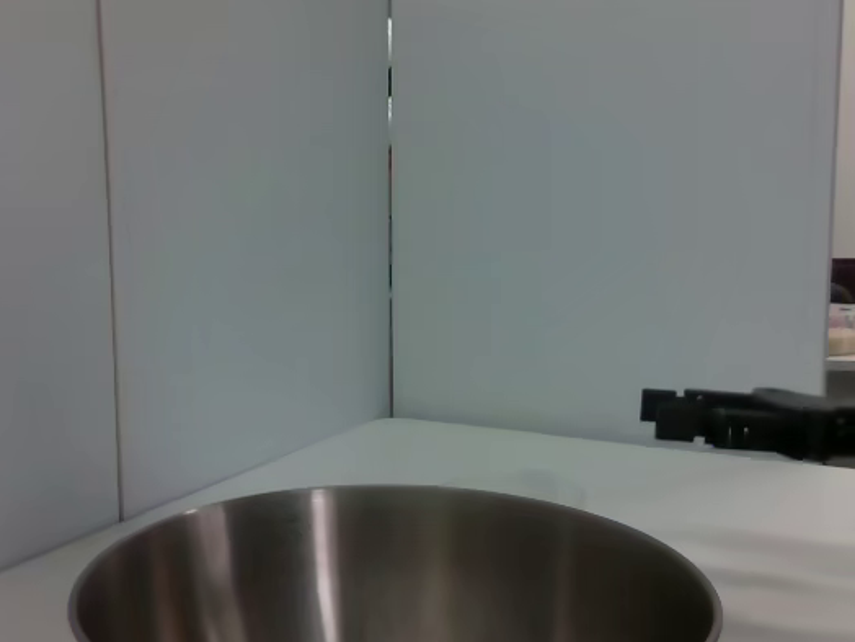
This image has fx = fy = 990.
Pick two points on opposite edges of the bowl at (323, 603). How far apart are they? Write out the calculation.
True size ≈ 21.4 cm
Edges: (70, 604), (718, 604)
Apparent size = 718 - 70 = 648 px
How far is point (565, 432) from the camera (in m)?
0.927
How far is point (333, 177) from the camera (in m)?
0.908
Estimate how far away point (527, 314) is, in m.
0.937
